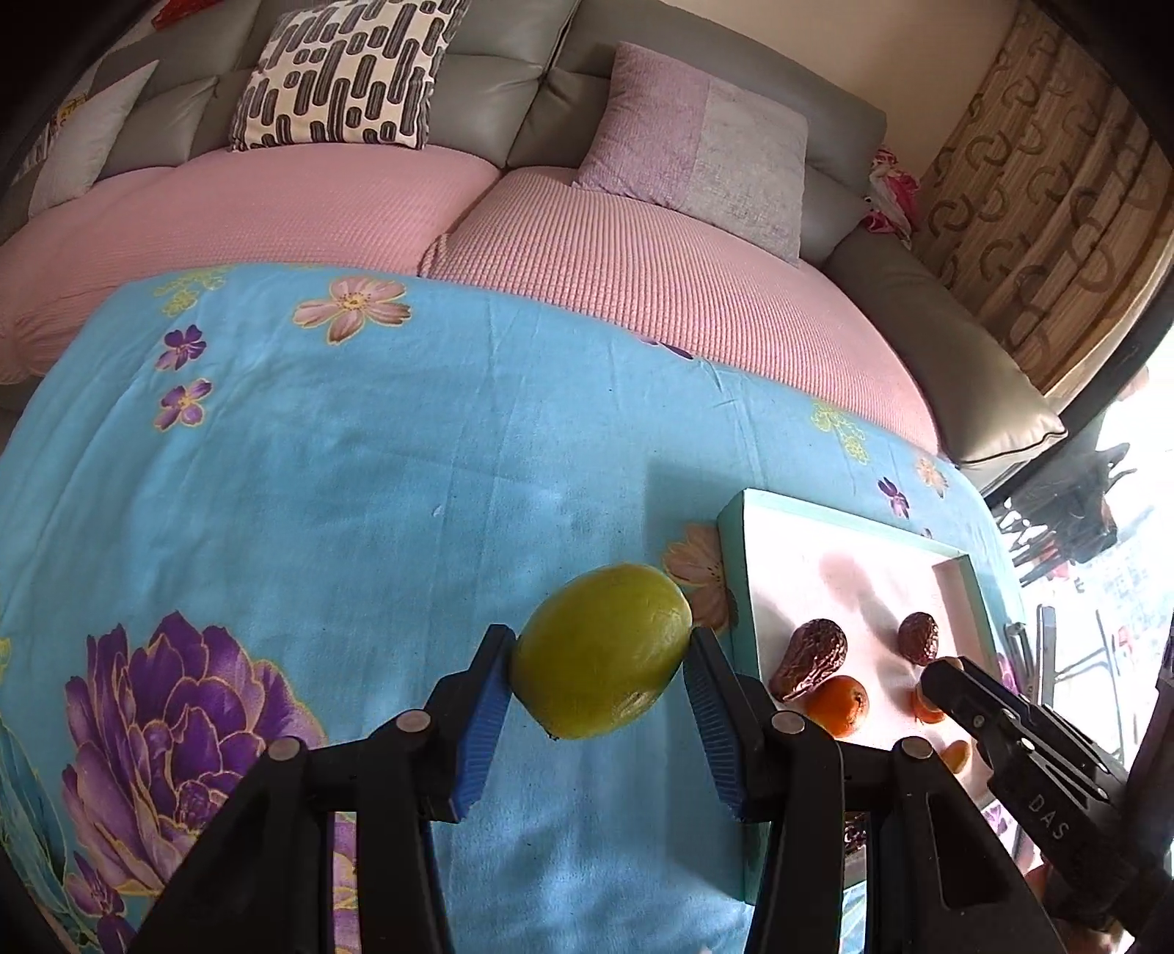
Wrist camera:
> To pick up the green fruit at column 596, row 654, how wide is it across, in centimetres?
Maybe 4.8cm.
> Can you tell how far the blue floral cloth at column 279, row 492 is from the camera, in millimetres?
Roughly 186mm from the viewpoint.
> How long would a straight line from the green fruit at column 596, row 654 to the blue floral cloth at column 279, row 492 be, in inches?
Around 7.4in, point to point.
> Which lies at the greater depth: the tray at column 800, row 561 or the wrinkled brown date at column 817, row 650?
It's the tray.
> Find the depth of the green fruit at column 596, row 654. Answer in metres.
It's roughly 0.098m from the lens.
